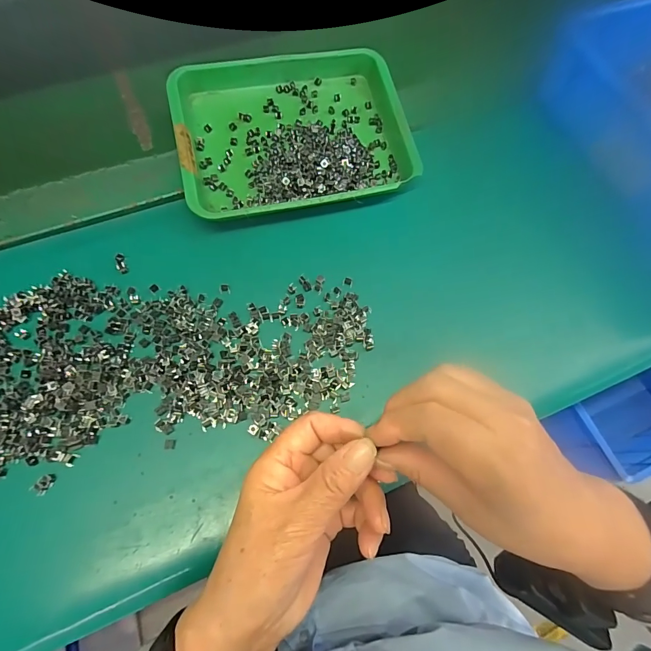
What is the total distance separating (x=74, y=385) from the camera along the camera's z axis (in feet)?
0.92

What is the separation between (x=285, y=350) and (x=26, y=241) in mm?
250

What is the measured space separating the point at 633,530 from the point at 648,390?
3.799ft

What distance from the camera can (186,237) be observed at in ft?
1.09

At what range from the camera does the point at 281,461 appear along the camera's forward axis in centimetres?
21.5

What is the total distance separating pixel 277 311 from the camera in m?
0.31

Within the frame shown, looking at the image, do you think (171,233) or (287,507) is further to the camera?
(171,233)

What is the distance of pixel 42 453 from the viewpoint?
0.27 m

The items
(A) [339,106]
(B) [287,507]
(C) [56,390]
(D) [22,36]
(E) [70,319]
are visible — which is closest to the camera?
(B) [287,507]

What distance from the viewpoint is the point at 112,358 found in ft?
0.95

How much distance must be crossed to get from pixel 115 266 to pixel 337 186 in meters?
0.21

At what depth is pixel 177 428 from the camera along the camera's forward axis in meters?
0.28

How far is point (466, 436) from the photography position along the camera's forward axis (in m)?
0.18

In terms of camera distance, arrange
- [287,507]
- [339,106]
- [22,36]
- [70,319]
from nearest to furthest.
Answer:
[287,507]
[70,319]
[339,106]
[22,36]

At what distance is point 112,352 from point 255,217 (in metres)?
0.16

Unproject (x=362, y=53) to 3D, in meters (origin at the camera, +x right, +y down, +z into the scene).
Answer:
(0.038, -0.279, 0.392)

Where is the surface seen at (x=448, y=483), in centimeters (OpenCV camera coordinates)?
(6.3, 8.0, 19.5)

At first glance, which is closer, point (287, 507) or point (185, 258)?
point (287, 507)

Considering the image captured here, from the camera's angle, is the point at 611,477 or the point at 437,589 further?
the point at 611,477

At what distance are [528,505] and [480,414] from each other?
1.72 inches

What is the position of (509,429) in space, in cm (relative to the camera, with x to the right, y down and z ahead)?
(8.7, 4.9, 18.1)

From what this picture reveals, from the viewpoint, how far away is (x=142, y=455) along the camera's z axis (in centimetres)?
26.9

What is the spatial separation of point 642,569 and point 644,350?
7.87 inches
